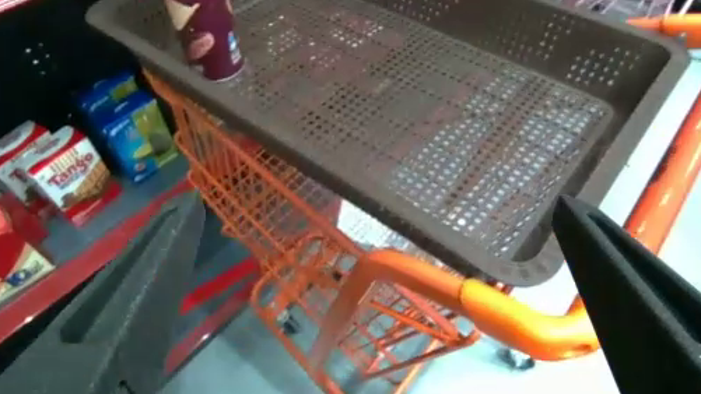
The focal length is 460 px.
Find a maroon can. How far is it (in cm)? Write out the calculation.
Pixel: (213, 38)
Edges: (174, 28), (233, 14)
Apparent size = √((233 − 174)² + (28 − 14)²) = 61 px
Physical size ≈ 6.4 cm
Depth = focal length × physical size ÷ apparent size = 460 × 6.4 ÷ 61 = 48.3 cm
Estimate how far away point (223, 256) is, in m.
1.165
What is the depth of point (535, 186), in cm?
45.5
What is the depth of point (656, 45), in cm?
43.9
